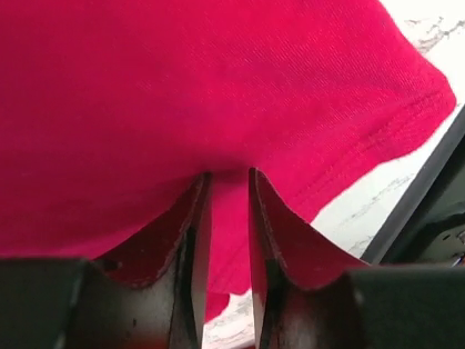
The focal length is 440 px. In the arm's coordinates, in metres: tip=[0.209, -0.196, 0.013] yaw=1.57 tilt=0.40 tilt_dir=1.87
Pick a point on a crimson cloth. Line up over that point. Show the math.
Crimson cloth: at (149, 25)
Where the gripper would land: (223, 171)
Offset right in the image: about -0.018 m
Offset up in the image: about 0.062 m
Image right, in the arm's axes = (cos(yaw), sin(yaw)) = (cos(1.57), sin(1.57)) = (0.001, 1.000)
Image up, in the arm's axes = (-sin(yaw), cos(yaw)) = (-1.000, 0.001)
Move = offset right * image right + offset up * image up = -0.018 * (0.001, 1.000) + 0.062 * (-1.000, 0.001) = (-0.062, -0.018) m
Goal = tip + move = (0.209, -0.196) + (-0.062, -0.018) = (0.147, -0.214) m
Distance to move = sqrt((-0.062)^2 + (-0.018)^2) = 0.065 m
Lined up to begin with (within 0.02 m)? 0.065 >= 0.02, so no
